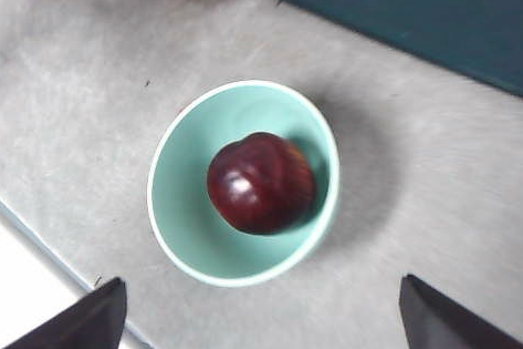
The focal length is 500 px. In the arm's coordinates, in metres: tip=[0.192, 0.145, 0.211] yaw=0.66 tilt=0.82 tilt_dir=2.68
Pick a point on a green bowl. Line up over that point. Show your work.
Green bowl: at (177, 206)
Where the gripper would land: (400, 330)
Offset right in the image ≈ -0.119 m
Offset up in the image ≈ 0.071 m
Image right, in the arm's axes = (cos(yaw), sin(yaw)) = (cos(0.66), sin(0.66)) = (0.790, 0.613)
Image up, in the arm's axes = (-sin(yaw), cos(yaw)) = (-0.613, 0.790)
Move = offset right × image right + offset up × image up = -0.119 × (0.790, 0.613) + 0.071 × (-0.613, 0.790) = (-0.138, -0.017) m
New position = tip + move = (0.192, 0.145) + (-0.138, -0.017) = (0.054, 0.128) m
Distance to move = √((-0.138)² + (-0.017)²) = 0.139 m
Lined up already (within 0.02 m)? 0.139 ≥ 0.02, so no
